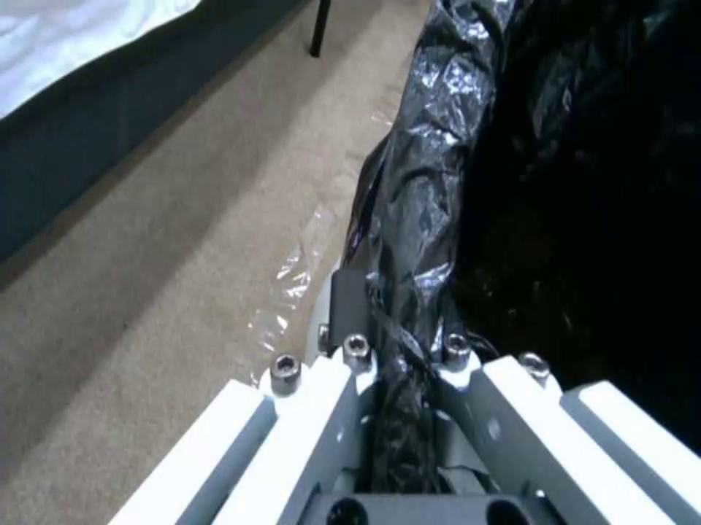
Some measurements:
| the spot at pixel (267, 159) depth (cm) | 69.5 |
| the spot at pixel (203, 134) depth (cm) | 66.9 |
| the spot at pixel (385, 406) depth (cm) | 9.2 |
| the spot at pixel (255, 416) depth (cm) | 7.8 |
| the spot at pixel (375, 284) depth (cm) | 10.9 |
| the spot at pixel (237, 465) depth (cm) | 7.1 |
